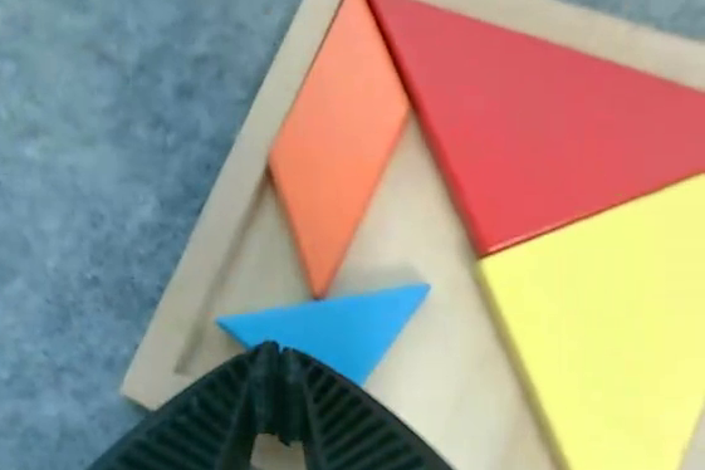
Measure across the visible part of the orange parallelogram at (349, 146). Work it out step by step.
True size ≈ 2.6 cm
Endpoints: (286, 117), (386, 164)
Size in pixels = √((386 - 286)² + (164 - 117)²) = 110 px
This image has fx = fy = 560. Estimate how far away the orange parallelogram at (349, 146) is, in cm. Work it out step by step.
Depth = focal length × true size / size in pixels = 560 × 2.6 / 110 = 13.2 cm
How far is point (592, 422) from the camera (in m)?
0.113
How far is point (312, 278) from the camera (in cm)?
12.5
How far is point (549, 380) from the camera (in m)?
0.115
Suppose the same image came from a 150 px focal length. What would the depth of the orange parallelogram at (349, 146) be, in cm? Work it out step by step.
Depth = focal length × true size / size in pixels = 150 × 2.6 / 110 = 3.5 cm
